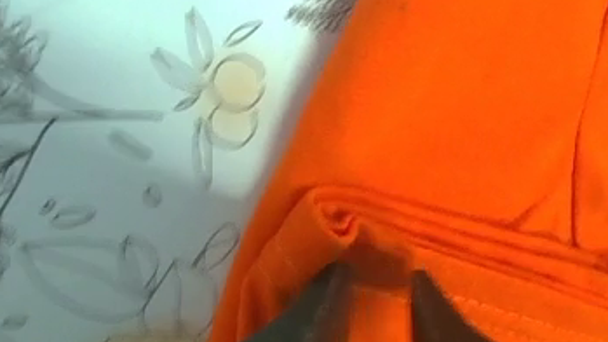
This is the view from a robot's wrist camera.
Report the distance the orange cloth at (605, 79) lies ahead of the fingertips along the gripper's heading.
roughly 4.9 centimetres

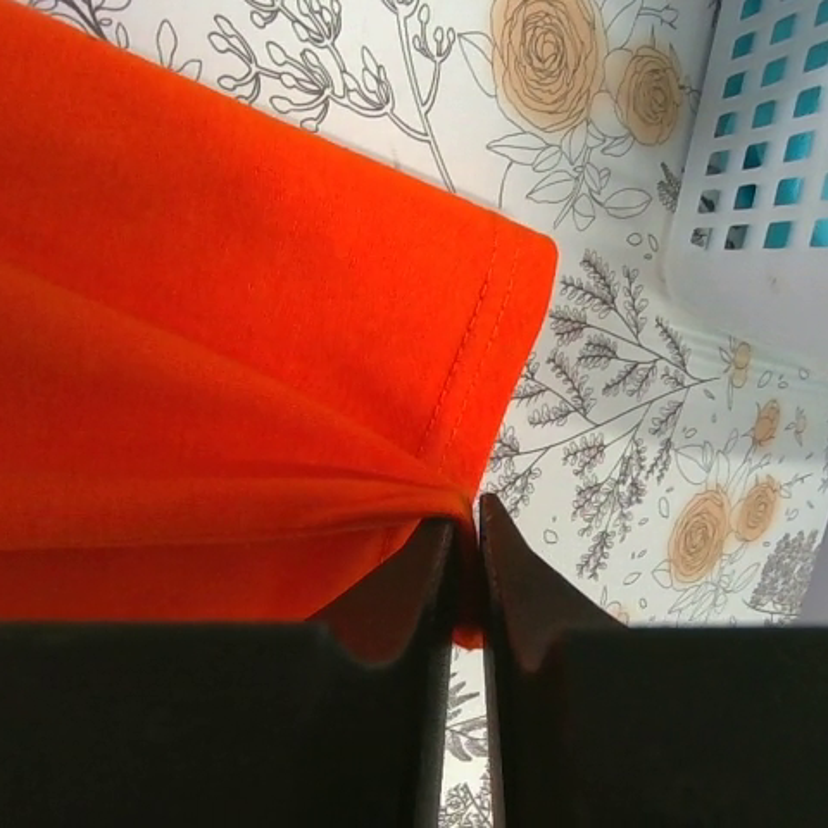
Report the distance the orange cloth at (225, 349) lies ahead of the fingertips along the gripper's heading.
roughly 1.5 centimetres

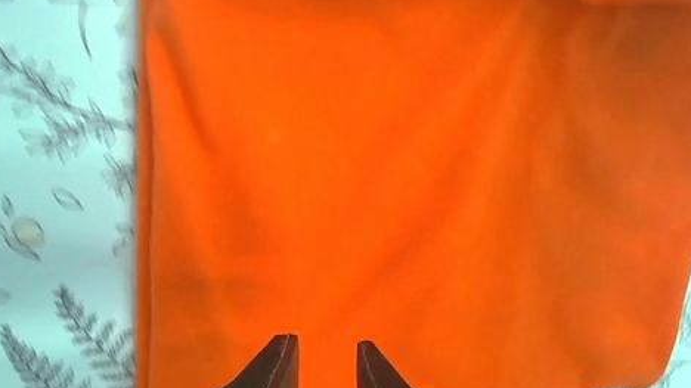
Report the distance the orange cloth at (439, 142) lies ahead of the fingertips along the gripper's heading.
roughly 7.5 centimetres

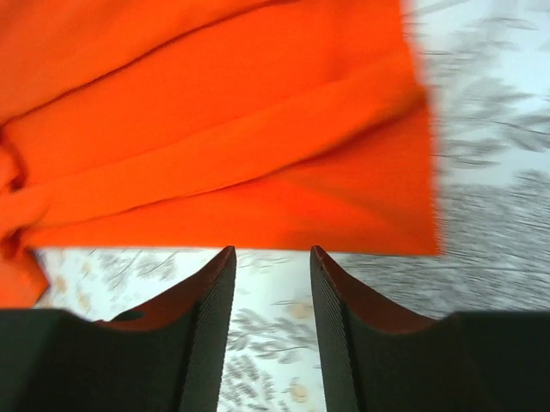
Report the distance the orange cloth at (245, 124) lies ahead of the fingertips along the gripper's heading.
roughly 8.1 centimetres

